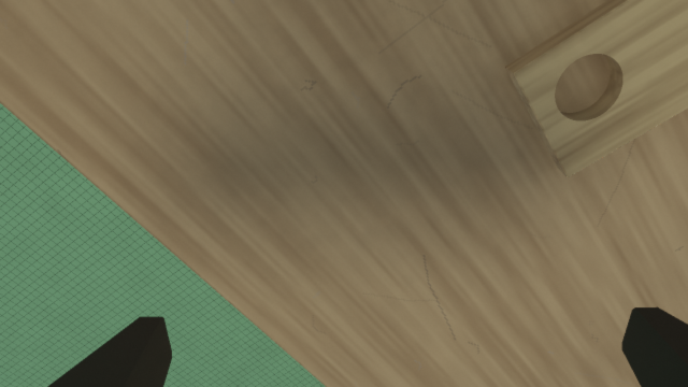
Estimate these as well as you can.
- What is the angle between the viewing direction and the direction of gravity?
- About 29 degrees
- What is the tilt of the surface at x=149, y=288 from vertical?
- About 90 degrees
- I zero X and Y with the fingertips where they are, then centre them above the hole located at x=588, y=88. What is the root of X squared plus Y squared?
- About 3 inches
